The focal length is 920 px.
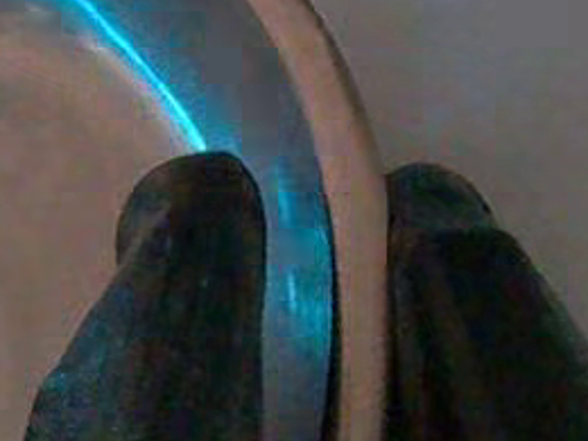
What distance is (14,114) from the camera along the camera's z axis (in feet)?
0.477

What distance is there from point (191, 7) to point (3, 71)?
48mm

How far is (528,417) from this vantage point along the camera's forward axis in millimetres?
65

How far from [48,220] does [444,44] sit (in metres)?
0.064

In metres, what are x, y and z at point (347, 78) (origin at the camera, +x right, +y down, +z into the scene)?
(0.005, -0.015, 0.094)

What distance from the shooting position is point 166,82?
0.131 meters

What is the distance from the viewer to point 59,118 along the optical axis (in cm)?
14.2

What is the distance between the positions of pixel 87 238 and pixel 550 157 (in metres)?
0.065

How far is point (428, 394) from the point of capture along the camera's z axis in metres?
0.069

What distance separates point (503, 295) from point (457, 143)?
5.6cm

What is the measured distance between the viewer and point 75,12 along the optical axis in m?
0.139

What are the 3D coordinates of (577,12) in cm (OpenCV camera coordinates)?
(3.9, -2.9, 12.9)

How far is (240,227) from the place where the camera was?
0.080 meters

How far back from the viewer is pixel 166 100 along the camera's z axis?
131 mm

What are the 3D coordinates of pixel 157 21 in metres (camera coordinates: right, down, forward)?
(-0.019, -0.028, 0.125)

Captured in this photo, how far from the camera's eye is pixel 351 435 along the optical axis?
74 mm

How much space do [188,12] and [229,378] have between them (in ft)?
0.208
